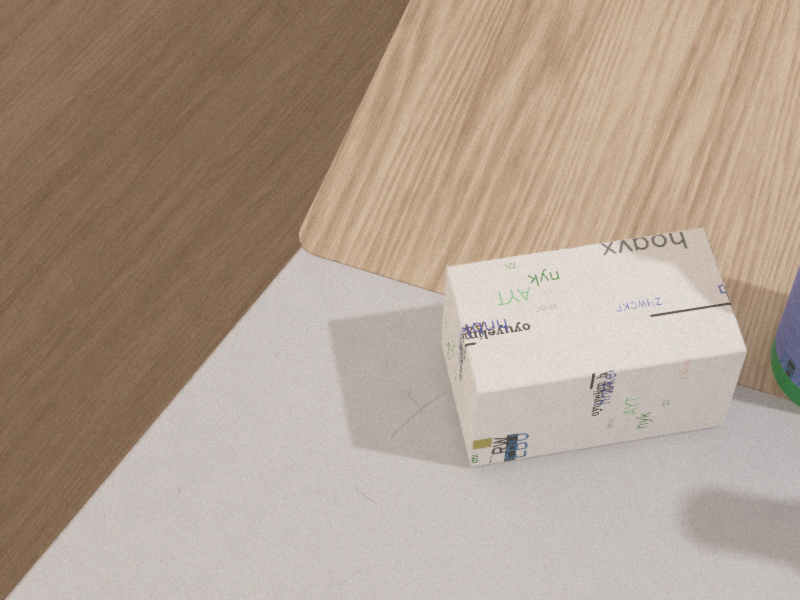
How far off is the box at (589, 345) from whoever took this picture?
0.86 m

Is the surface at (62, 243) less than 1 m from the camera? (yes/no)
no

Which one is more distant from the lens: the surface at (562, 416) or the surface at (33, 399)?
the surface at (33, 399)

